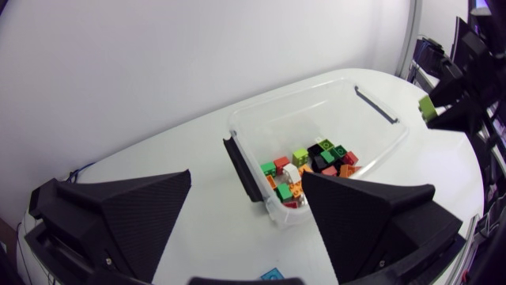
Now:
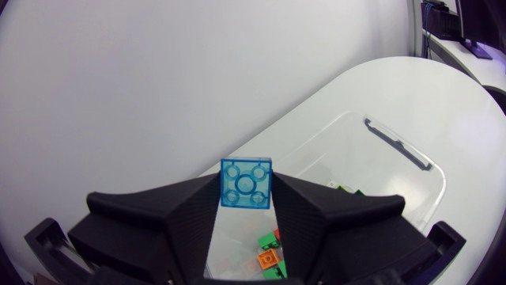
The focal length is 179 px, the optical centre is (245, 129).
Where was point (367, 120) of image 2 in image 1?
[356, 87]
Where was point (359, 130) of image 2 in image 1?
[348, 93]
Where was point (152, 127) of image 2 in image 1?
[179, 60]
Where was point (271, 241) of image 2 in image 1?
[271, 168]
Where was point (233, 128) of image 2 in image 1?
[242, 83]
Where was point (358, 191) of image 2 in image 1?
[339, 146]
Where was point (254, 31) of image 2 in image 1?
[283, 12]
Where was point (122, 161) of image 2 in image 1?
[137, 85]
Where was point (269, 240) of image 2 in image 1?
[270, 167]
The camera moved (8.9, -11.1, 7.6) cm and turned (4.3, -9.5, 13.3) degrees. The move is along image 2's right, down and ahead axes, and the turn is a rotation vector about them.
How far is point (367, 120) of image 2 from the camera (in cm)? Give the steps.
Same point in image 1: (356, 87)
Lens distortion: too large to triangulate
Estimated depth ≈ 20.9 cm
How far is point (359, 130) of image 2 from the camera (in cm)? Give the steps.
Same point in image 1: (348, 93)
Lens distortion: too large to triangulate
Estimated depth ≈ 22.5 cm
